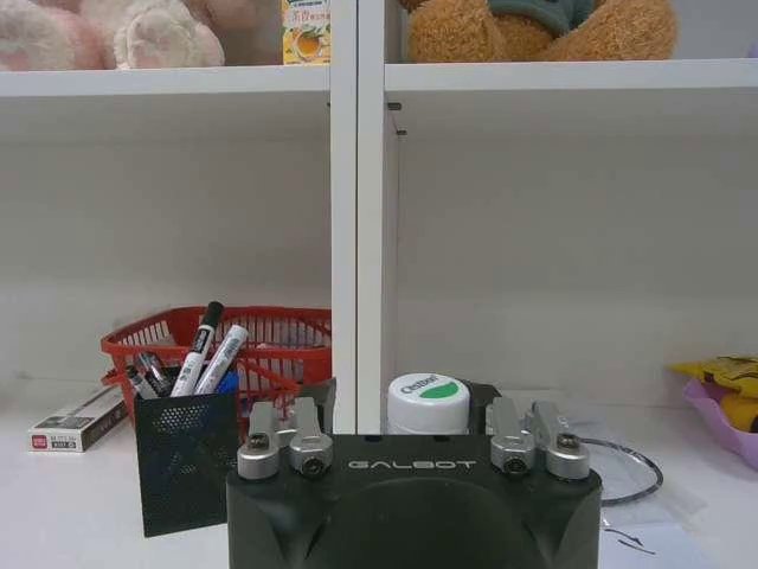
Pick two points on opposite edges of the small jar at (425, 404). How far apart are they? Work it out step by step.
Actual size: about 3.1 cm
Edge pixels: (387, 404), (469, 404)
Size in the image = 469 - 387 = 82 px
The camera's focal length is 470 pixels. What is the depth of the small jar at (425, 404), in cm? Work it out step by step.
Distance = focal length * actual size / size in the image = 470 * 3.1 / 82 = 17.8 cm
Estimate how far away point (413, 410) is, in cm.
17.1
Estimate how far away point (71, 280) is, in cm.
62.3
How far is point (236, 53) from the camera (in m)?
0.477
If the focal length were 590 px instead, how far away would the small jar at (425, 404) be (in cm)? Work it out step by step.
Distance = focal length * actual size / size in the image = 590 * 3.1 / 82 = 22.3 cm
